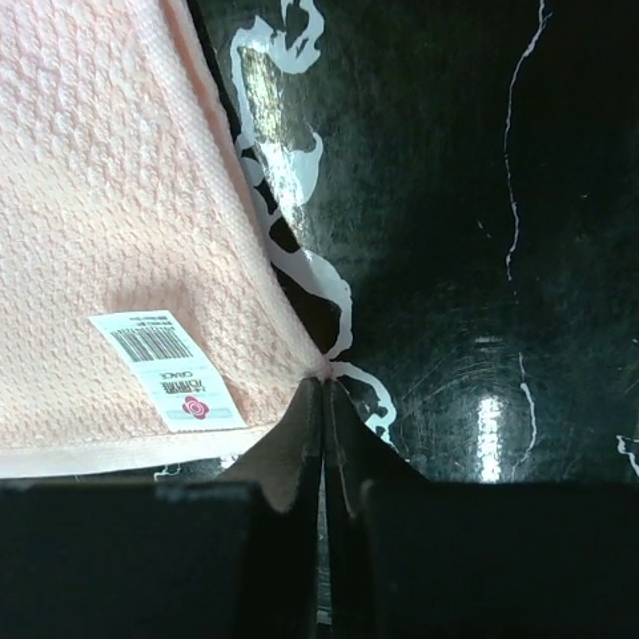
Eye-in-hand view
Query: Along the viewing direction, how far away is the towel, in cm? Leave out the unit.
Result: 13.6
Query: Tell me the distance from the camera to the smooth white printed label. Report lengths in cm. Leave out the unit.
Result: 16.3
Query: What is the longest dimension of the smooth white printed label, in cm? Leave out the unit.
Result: 4.7
